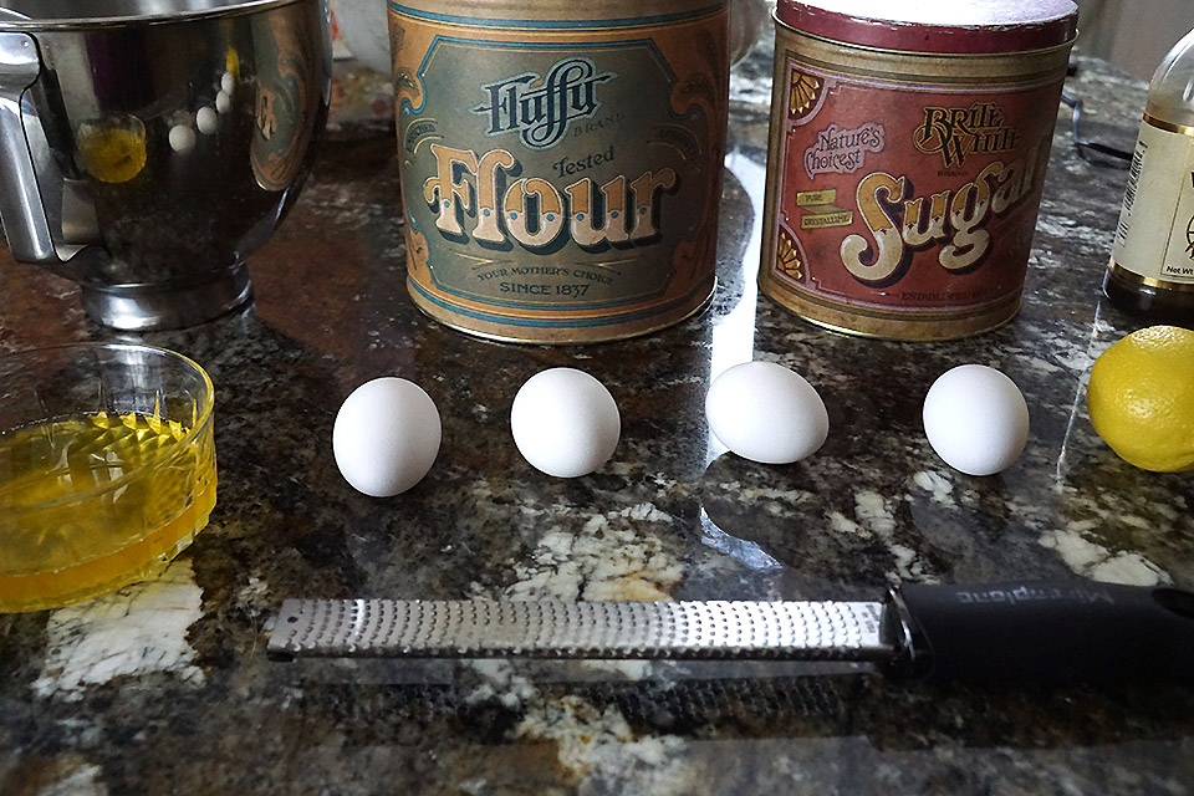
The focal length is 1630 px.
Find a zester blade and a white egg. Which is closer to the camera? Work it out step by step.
Zester blade: pixel (577, 629), depth ≈ 56.1 cm
White egg: pixel (386, 437), depth ≈ 64.0 cm
Compare the depths: 56.1 < 64.0
Closer to the camera: zester blade
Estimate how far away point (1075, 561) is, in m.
0.625
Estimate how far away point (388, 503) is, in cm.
65.6
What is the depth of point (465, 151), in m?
0.737
